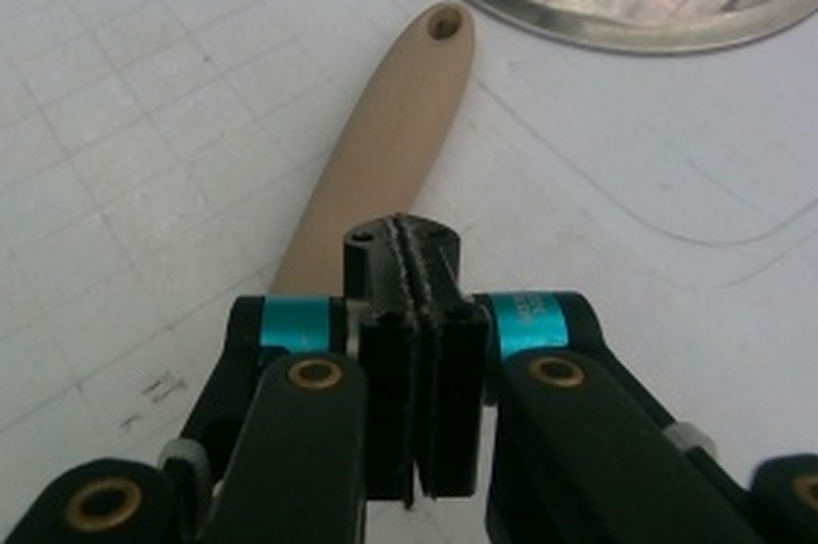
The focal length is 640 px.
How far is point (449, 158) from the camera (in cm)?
16.2
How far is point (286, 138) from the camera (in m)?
0.17
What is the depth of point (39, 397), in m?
0.14
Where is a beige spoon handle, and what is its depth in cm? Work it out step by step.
Pixel: (382, 158)
Endpoints: (341, 136), (424, 178)
Size in the image = √((424 - 341)² + (178 - 136)²) = 93 px
Real size ≈ 2.2 cm
Depth = focal length × real size / size in the image = 640 × 2.2 / 93 = 15.1 cm
